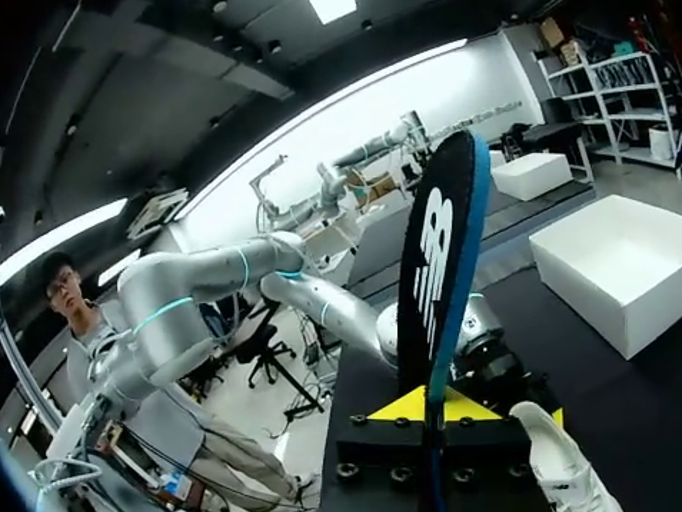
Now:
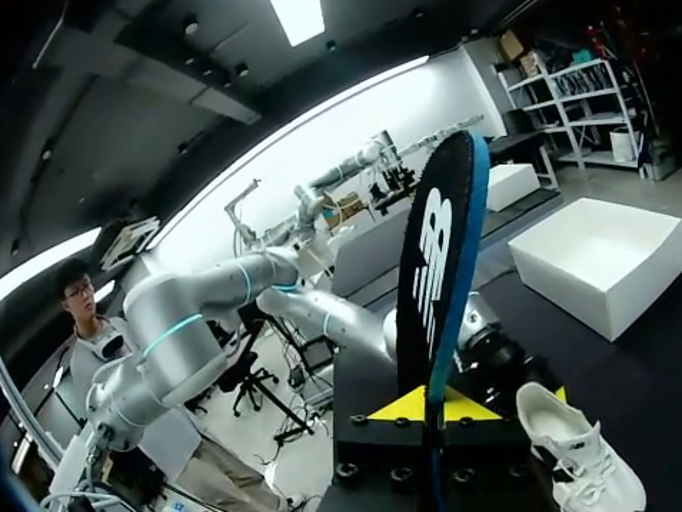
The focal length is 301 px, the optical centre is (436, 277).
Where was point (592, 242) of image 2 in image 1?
[620, 243]
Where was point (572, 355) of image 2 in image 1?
[583, 369]
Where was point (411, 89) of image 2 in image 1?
[448, 71]
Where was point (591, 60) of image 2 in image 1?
[632, 53]
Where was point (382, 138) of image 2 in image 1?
[410, 118]
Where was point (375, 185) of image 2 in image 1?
[408, 165]
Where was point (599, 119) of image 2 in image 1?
[639, 114]
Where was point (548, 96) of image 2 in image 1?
[588, 87]
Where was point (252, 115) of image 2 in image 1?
[285, 91]
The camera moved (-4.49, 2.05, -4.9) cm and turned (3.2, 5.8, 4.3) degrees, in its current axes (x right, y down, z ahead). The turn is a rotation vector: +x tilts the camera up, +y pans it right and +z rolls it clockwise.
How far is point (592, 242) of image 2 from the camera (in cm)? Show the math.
In image 1: (620, 243)
Lens distortion: too large to triangulate
Depth by eye ~ 84.9 cm
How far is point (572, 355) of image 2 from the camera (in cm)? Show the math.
In image 1: (583, 369)
Lens distortion: too large to triangulate
Depth by eye ~ 57.1 cm
